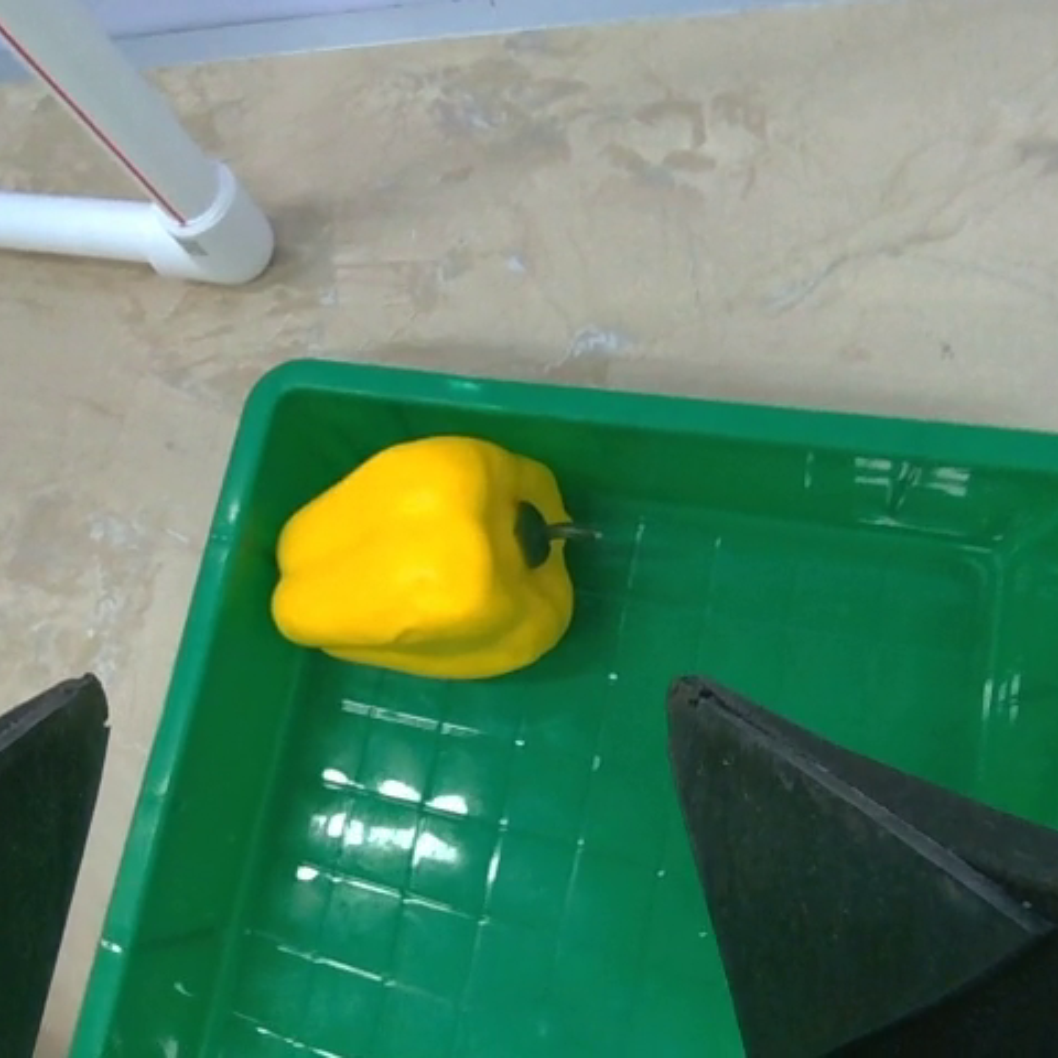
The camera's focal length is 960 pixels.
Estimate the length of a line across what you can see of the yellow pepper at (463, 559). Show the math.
Real size ≈ 9.0 cm
Edge pixels: (287, 524), (570, 581)
Apparent size = √((570 − 287)² + (581 − 524)²) = 289 px
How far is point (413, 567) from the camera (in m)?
0.27
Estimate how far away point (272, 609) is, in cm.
30.6
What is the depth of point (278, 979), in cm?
31.9
